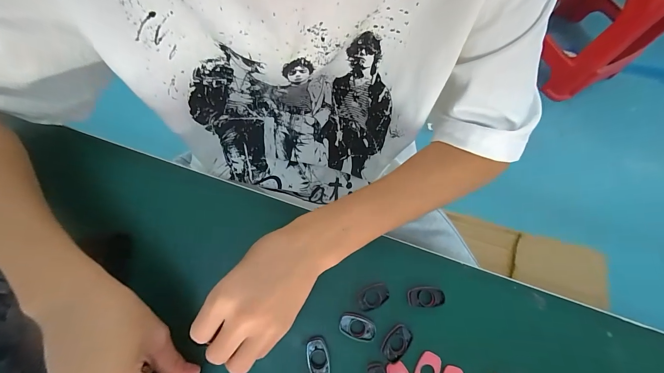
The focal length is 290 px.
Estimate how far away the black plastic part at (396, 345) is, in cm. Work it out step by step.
Opposite edges: (407, 327), (385, 357)
Real size ≈ 3.3 cm
Apparent size = √((407 - 385)² + (357 - 327)²) = 37 px
Distance = focal length · real size / apparent size = 290 · 3.3 / 37 = 25.9 cm
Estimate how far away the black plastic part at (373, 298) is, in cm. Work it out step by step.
Opposite edges: (358, 297), (389, 297)
Real size ≈ 2.9 cm
Apparent size = 389 - 358 = 31 px
Distance = focal length · real size / apparent size = 290 · 2.9 / 31 = 27.1 cm
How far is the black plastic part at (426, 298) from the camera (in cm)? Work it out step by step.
Opposite edges: (407, 297), (445, 297)
Real size ≈ 3.5 cm
Apparent size = 445 - 407 = 38 px
Distance = focal length · real size / apparent size = 290 · 3.5 / 38 = 26.7 cm
